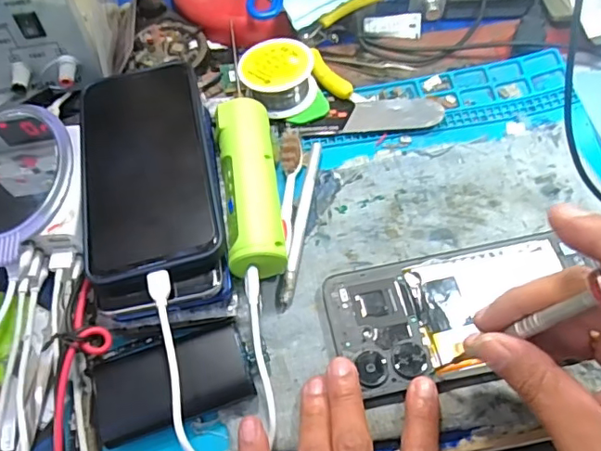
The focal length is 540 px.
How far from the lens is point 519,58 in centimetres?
41.4

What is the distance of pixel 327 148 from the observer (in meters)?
0.388

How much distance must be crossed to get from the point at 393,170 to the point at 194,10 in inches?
8.81

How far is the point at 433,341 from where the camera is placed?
0.310 m

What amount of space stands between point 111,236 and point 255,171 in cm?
9.4

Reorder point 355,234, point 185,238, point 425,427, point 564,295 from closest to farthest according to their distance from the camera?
point 564,295 → point 425,427 → point 185,238 → point 355,234

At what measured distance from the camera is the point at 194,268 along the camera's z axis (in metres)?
0.305

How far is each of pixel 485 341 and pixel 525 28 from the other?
0.303 metres

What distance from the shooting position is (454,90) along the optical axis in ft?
1.348

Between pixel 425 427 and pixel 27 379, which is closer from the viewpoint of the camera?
pixel 425 427

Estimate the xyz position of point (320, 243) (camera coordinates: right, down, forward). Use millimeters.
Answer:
(13, 12, 354)

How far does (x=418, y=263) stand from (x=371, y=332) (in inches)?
2.21

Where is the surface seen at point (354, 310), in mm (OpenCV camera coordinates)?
(33, 51, 323)

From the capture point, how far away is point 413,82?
1.372 feet

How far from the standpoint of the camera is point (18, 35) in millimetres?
379

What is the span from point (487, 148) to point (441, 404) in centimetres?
18.6

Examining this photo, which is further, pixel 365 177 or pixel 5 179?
pixel 5 179

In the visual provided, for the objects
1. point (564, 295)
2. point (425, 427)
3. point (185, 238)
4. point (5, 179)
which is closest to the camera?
point (564, 295)

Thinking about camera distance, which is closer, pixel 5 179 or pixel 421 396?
pixel 421 396

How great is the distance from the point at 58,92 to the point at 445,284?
32.2 cm

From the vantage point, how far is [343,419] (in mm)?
272

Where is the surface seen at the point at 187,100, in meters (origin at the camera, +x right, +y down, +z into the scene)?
(-0.075, -0.083, 0.359)

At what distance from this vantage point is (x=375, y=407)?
0.301 m
